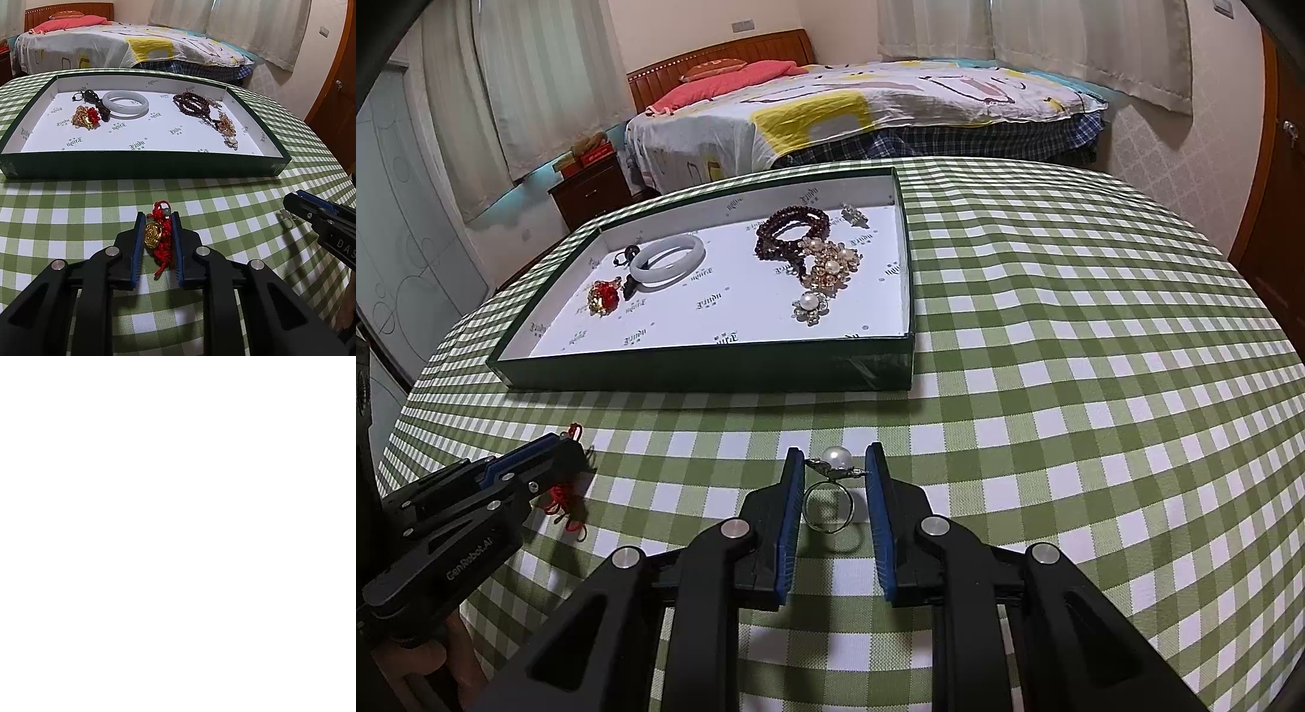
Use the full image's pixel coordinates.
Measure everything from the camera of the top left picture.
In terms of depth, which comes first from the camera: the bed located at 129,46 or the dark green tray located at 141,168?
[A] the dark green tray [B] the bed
A
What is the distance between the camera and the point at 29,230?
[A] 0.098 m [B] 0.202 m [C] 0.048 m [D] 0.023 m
A
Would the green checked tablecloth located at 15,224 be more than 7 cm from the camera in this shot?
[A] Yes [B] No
A
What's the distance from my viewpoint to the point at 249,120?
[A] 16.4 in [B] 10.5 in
B
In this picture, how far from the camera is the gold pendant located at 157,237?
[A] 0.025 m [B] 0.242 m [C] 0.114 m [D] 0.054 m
C
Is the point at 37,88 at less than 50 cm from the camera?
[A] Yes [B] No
A
